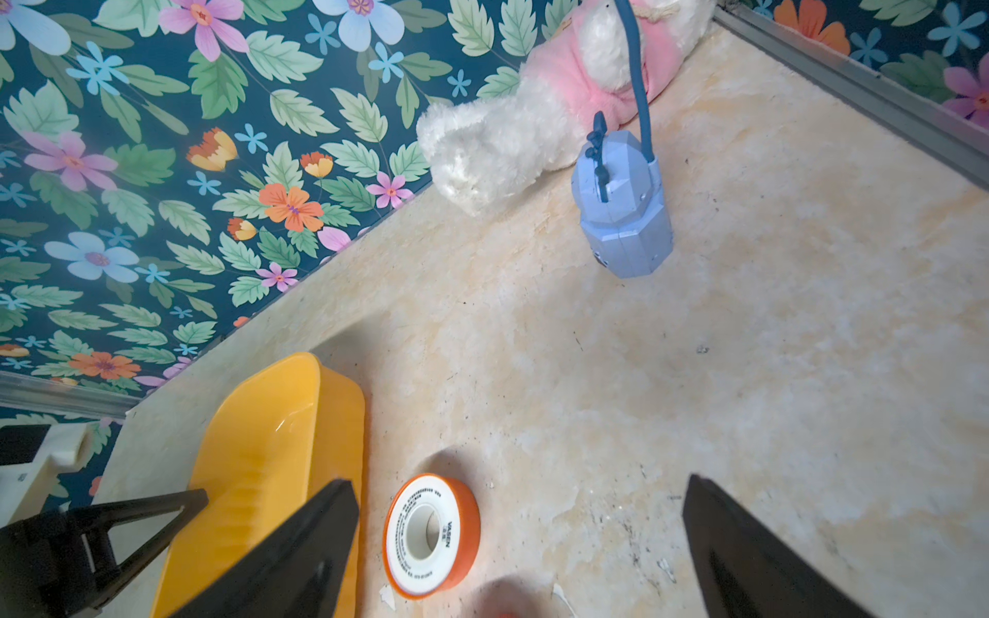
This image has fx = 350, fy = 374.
Query: sideways move needed to align with the yellow tub near (283, 441)?
1. left: 254 mm 2. right: 254 mm
Result: 1
Query: lateral delta fingertips to the orange-rimmed sealing tape spool near (413, 529)
1. right: 72 mm 2. left: 72 mm
Result: 2
